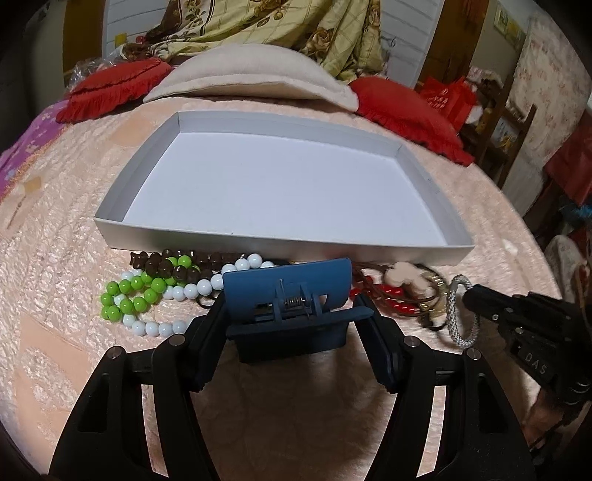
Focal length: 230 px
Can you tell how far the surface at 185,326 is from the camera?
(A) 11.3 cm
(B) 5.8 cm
A
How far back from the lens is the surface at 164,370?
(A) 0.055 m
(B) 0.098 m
A
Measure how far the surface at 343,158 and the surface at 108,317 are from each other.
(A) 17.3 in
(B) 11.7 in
B
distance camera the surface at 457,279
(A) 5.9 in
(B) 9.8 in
A
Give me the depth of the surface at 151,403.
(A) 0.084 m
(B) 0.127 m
A
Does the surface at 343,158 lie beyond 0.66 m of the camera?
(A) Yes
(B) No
B
